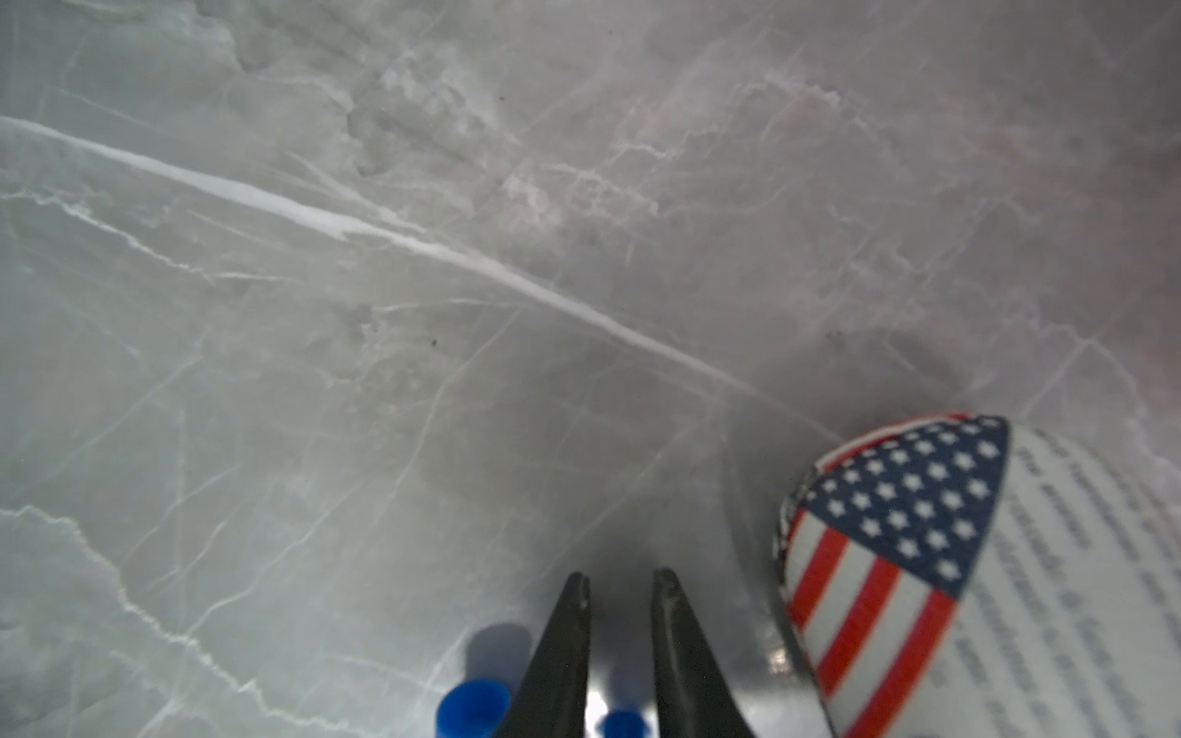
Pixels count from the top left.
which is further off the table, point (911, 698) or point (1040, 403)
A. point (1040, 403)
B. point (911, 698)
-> B.
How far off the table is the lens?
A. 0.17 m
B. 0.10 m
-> B.
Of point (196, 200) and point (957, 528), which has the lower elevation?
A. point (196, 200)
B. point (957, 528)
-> A.
